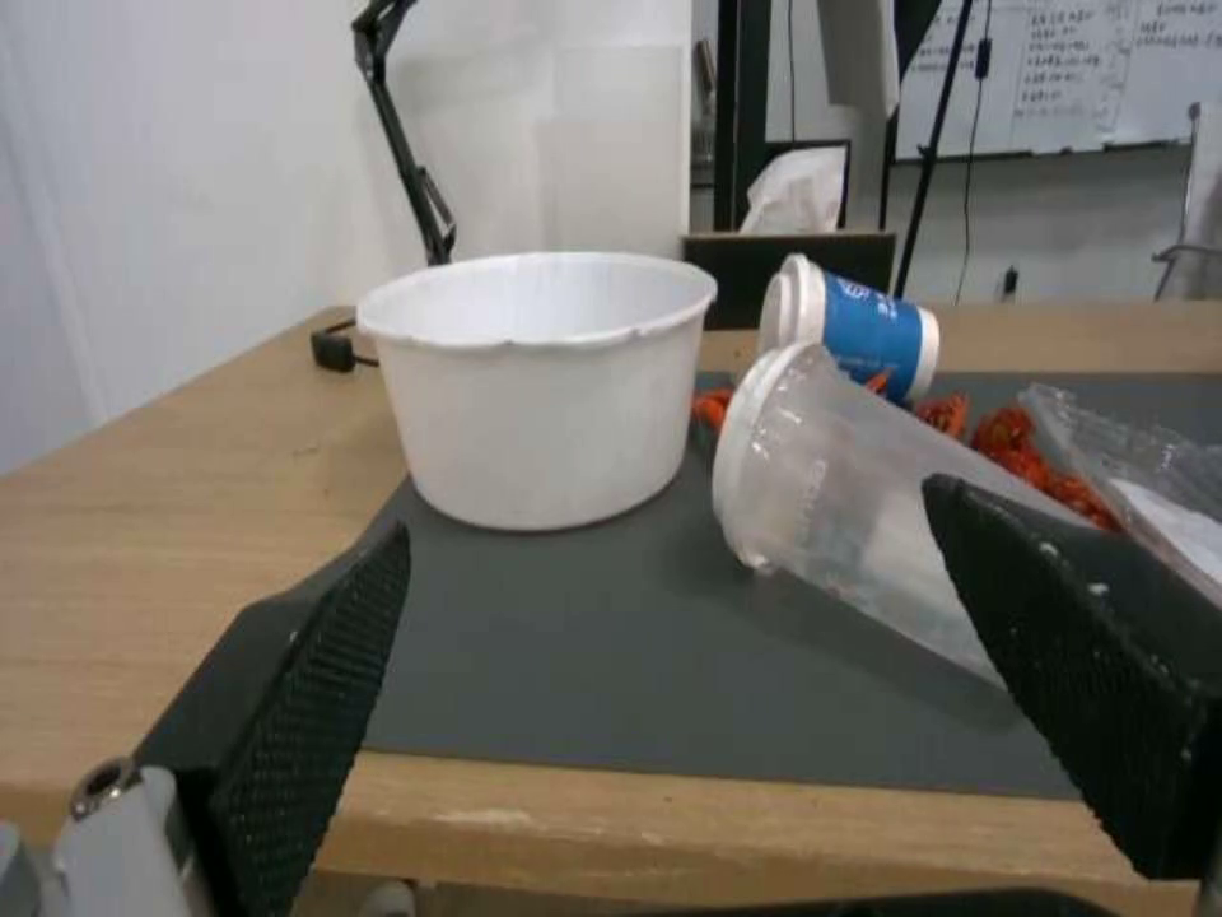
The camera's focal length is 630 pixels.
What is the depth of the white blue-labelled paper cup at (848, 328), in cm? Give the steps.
Actual size ≈ 13.2 cm
Endpoints: (765, 298), (936, 360)
Size in the image = √((936 - 765)² + (360 - 298)²) = 182 px
Depth = focal length × actual size / size in the image = 630 × 13.2 / 182 = 45.7 cm
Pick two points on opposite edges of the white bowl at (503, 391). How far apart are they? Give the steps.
Actual size ≈ 17.5 cm
Endpoints: (388, 391), (691, 391)
Size in the image = 691 - 388 = 303 px
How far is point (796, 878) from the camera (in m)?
0.195
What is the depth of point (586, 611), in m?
0.298
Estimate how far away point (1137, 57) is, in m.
2.161
